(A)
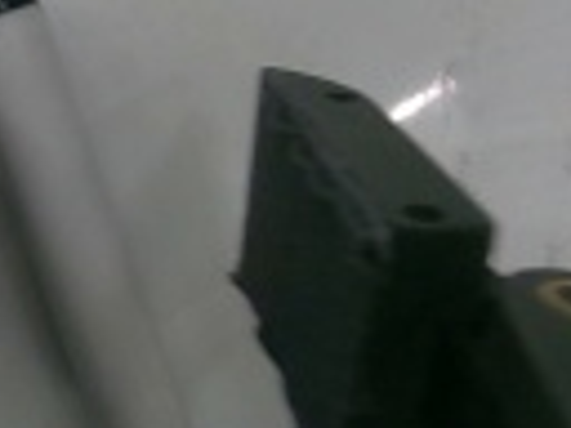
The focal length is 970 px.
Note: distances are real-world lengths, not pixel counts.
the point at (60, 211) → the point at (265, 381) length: 0.034m
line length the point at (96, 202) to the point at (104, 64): 0.017m
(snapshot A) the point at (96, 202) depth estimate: 0.102m
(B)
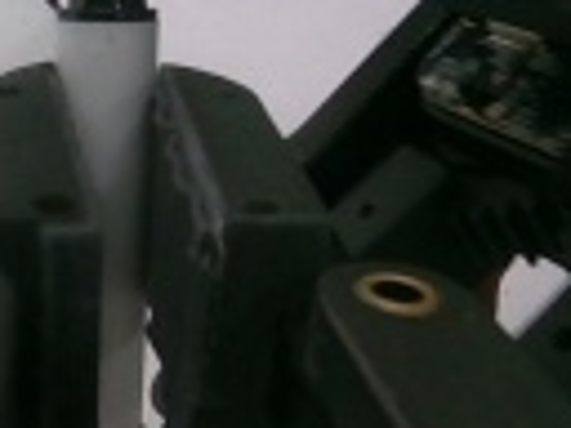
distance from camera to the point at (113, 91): 0.111m
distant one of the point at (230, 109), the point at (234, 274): the point at (230, 109)
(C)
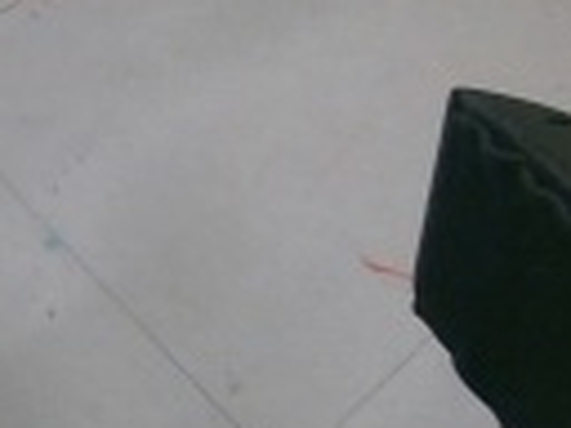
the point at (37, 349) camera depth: 0.140m
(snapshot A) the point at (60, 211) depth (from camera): 0.100m
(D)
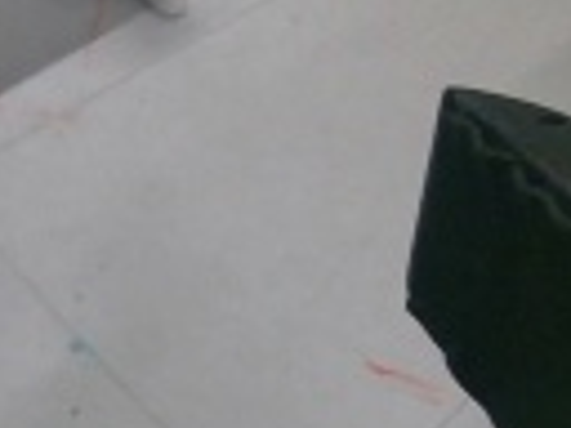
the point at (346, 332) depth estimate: 0.182m
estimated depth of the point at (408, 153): 0.214m
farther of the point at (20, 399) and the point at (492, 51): the point at (492, 51)
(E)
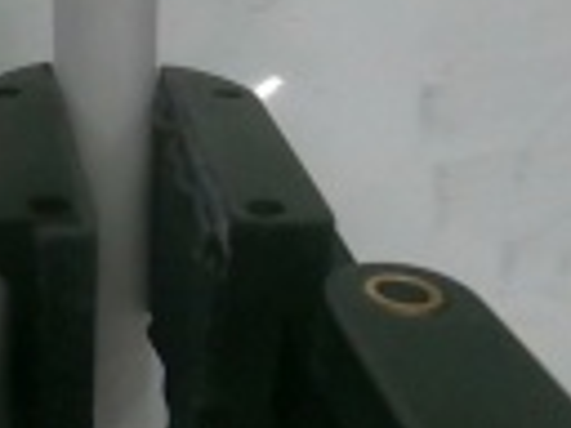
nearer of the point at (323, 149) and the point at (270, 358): the point at (270, 358)
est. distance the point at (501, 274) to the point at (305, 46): 0.045m
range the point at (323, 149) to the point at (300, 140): 0.004m
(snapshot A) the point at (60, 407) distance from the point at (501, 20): 0.070m
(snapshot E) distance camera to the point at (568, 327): 0.157m
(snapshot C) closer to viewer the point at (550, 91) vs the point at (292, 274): the point at (292, 274)
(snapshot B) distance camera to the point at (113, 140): 0.112m
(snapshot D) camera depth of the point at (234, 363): 0.171m
